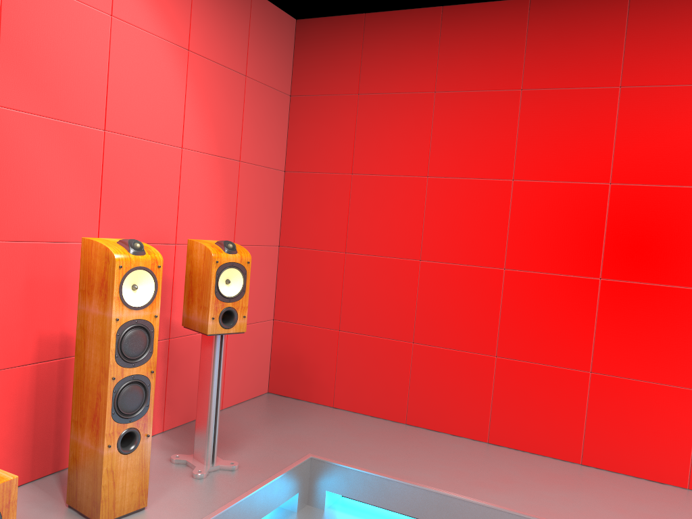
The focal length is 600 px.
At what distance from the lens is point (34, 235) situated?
2397mm

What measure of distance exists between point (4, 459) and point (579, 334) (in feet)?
9.04

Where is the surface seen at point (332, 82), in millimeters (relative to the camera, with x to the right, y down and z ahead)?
(-89, -1135, 3835)

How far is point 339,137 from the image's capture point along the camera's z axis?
3.82 meters

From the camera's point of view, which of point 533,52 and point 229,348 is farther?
point 229,348

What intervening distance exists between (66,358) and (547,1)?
3.01m

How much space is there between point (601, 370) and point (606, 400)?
0.16 meters

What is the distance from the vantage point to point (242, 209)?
11.9 ft

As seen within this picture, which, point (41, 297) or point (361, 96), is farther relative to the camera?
point (361, 96)

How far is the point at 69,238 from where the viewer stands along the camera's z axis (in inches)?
100

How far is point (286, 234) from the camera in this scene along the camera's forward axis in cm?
400

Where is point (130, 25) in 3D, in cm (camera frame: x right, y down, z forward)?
(-98, -107, 273)

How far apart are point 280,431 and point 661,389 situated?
79.2 inches

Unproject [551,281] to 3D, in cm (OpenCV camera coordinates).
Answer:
(112, 12, 326)

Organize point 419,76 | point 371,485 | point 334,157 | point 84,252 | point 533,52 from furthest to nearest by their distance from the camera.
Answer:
point 334,157, point 419,76, point 533,52, point 371,485, point 84,252

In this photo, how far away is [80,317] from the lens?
2262mm

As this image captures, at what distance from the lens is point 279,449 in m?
3.08

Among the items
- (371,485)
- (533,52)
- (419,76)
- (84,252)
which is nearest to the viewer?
(84,252)

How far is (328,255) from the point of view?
3859 millimetres

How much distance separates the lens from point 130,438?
2.29m

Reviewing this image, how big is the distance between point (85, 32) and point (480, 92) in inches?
81.5

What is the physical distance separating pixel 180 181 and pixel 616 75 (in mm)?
2330

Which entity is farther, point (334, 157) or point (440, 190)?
point (334, 157)
